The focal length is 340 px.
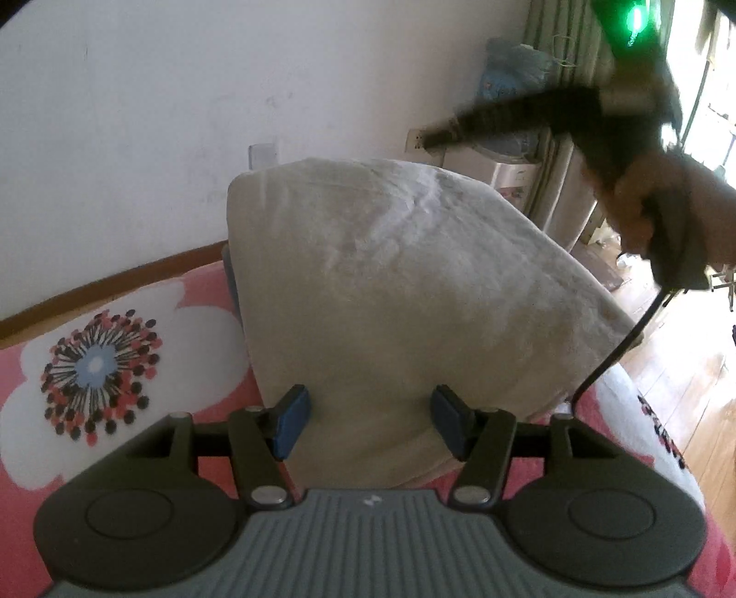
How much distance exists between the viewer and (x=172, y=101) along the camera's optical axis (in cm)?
63.9

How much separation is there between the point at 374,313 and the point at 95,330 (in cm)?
24.9

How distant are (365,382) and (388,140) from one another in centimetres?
105.8

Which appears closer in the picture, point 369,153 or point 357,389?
point 357,389

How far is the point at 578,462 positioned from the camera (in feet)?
0.219

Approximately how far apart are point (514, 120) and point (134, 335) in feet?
1.004

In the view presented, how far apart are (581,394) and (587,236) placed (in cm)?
146.2

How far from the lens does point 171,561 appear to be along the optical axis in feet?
0.131

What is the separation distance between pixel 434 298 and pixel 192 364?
0.170 metres

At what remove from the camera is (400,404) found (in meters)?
0.146

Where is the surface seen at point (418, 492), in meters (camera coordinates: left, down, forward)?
(-0.010, 0.037, 0.066)

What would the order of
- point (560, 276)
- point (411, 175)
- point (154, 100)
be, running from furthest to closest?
point (154, 100)
point (411, 175)
point (560, 276)

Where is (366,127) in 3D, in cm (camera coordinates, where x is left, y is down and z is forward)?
(0.9, -58.6, 95.4)

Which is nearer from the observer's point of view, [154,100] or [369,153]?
[154,100]

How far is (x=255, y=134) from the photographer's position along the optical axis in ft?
2.705

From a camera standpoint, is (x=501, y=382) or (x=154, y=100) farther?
(x=154, y=100)

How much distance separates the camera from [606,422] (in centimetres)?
19.2

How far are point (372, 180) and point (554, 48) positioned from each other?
3.607ft

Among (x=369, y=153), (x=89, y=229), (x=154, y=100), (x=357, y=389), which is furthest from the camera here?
(x=369, y=153)

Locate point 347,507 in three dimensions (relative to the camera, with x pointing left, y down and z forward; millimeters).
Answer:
(4, 37, 61)

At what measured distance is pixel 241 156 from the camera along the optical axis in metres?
0.852

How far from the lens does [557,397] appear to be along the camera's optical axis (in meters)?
0.149

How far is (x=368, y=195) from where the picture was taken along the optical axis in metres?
0.227
